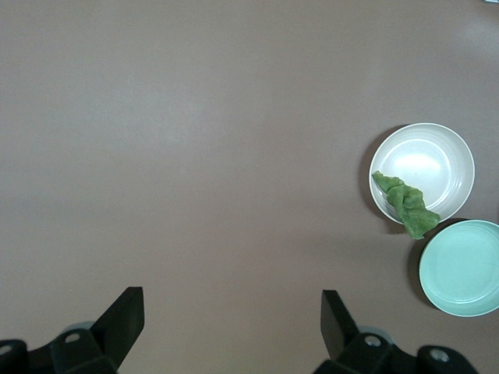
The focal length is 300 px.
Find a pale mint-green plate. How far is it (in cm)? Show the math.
Position in the image: (460, 260)
Edges: (459, 222), (459, 315)
Apparent size = 315 - 222 = 93 px
Actual size: about 19.2 cm
Distance from the camera = focal length * actual size / apparent size = 300 * 19.2 / 93 = 61.9 cm
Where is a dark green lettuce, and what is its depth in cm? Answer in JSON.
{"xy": [404, 198], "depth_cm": 57.4}
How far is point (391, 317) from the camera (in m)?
0.63
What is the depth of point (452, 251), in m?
0.60
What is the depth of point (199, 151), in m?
0.59
